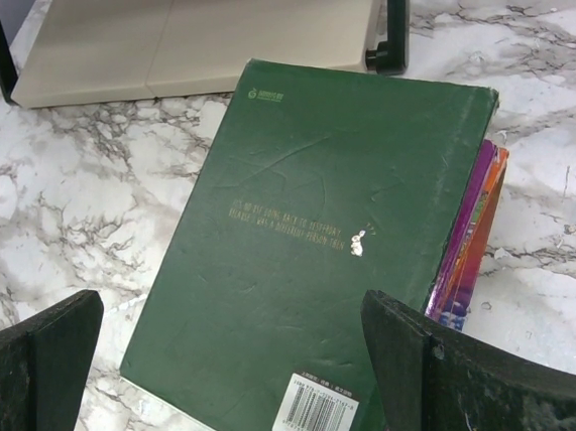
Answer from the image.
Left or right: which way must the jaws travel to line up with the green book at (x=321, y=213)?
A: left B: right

B

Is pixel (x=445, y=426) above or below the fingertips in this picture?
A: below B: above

A

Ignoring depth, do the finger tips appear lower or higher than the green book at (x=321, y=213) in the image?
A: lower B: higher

A

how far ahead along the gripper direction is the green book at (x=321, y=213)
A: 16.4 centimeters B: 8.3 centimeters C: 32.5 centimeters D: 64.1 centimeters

B

